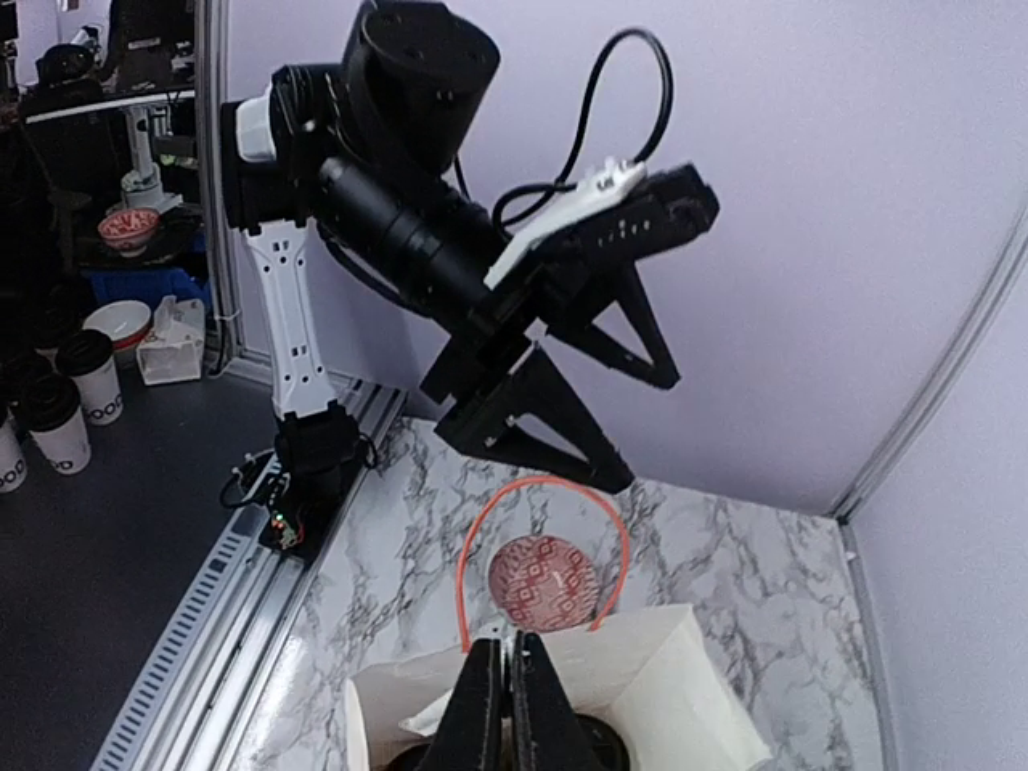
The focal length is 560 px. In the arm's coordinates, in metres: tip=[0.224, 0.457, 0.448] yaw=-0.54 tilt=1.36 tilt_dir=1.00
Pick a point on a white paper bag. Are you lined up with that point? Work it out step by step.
White paper bag: at (640, 673)
Going straight down, the gripper lands: below the picture
Offset right in the picture ≈ 0.142 m
Offset up in the picture ≈ 0.105 m
Picture right, in the arm's axes = (cos(yaw), sin(yaw)) = (cos(-0.54), sin(-0.54)) = (0.858, -0.514)
Picture up, in the arm's axes = (-sin(yaw), cos(yaw)) = (0.514, 0.858)
Move = offset right × picture right + offset up × picture up = 0.142 × (0.858, -0.514) + 0.105 × (0.514, 0.858) = (0.176, 0.017) m
New position = tip + move = (0.224, 0.457) + (0.176, 0.017) = (0.400, 0.474) m
Length of the move = √(0.176² + 0.017²) = 0.177 m
Lined up (within 0.02 m)? 0.177 ≥ 0.02, so no
